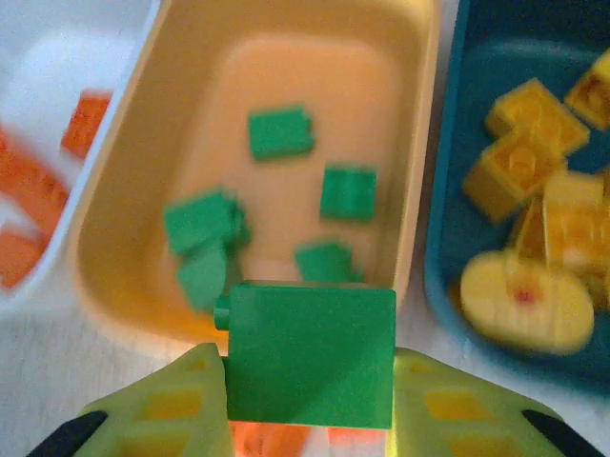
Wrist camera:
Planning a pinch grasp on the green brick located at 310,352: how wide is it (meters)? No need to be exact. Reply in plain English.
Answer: Width-wise, the green brick located at 310,352 comes in at 0.04 m.
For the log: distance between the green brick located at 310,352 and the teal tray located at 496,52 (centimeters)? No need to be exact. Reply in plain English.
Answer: The straight-line distance between the green brick located at 310,352 and the teal tray located at 496,52 is 27 cm.
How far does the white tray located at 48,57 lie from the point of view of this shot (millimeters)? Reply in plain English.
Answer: The white tray located at 48,57 lies at roughly 300 mm from the camera.
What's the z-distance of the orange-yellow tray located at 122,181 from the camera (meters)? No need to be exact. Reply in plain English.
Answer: In camera coordinates, the orange-yellow tray located at 122,181 has a depth of 0.20 m.
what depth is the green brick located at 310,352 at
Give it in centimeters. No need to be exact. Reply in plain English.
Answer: Relative to the camera, the green brick located at 310,352 sits at a depth of 8 cm.
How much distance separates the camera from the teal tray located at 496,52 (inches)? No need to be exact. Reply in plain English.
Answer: Relative to the camera, the teal tray located at 496,52 sits at a depth of 10 in.
